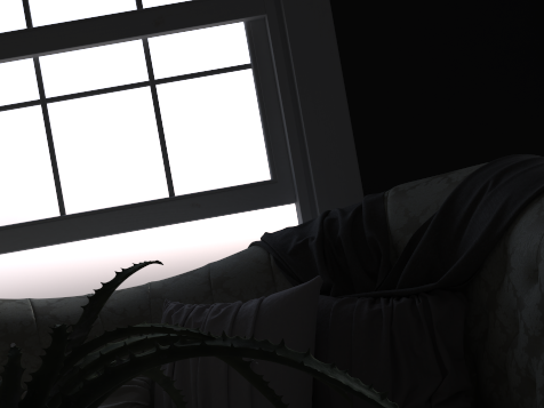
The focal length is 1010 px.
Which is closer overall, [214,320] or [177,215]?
[214,320]

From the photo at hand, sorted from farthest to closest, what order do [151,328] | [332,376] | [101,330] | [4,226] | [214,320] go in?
[4,226] → [101,330] → [214,320] → [151,328] → [332,376]

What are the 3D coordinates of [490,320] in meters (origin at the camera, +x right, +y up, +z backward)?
(0.60, -0.32, -2.87)

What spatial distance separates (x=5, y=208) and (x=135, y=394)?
117cm

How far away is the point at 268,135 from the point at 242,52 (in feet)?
1.12

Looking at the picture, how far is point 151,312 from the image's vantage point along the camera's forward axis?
3.26 meters

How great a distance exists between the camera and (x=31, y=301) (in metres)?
3.32

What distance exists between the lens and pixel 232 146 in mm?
3979

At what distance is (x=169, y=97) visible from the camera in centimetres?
397

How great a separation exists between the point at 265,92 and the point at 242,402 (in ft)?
5.05

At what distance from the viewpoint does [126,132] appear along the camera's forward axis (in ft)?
12.9

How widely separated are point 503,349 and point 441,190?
1.87 ft

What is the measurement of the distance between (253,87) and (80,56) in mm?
679

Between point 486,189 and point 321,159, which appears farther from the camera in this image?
point 321,159

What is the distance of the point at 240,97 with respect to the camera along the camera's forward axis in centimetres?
400

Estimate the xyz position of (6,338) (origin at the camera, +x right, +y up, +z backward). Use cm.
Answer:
(-85, -43, -315)

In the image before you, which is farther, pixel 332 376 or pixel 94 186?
pixel 94 186

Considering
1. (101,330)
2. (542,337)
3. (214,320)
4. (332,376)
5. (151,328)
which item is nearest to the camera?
(332,376)

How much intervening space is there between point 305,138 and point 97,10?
93cm

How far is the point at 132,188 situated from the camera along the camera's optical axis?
391 centimetres

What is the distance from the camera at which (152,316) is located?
10.7ft

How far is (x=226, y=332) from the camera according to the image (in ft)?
9.57

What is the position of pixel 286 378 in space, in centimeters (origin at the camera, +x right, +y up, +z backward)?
(4, -49, -283)
